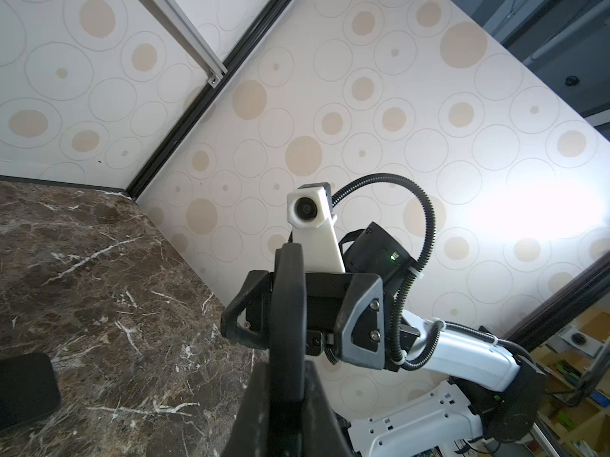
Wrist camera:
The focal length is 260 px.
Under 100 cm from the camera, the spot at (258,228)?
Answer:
Yep
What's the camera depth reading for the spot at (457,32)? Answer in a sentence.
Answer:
The estimated depth of the spot at (457,32) from the camera is 67 cm.
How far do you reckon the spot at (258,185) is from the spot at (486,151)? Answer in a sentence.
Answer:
The Euclidean distance from the spot at (258,185) to the spot at (486,151) measures 59 cm.
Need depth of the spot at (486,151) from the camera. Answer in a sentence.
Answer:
The camera sees the spot at (486,151) at a depth of 68 cm.
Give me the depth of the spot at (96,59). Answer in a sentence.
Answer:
Relative to the camera, the spot at (96,59) sits at a depth of 45 cm.
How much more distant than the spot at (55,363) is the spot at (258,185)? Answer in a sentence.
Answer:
Relative to the spot at (55,363), the spot at (258,185) is further back by 44 cm.
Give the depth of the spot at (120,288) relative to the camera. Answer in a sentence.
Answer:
The depth of the spot at (120,288) is 46 cm.
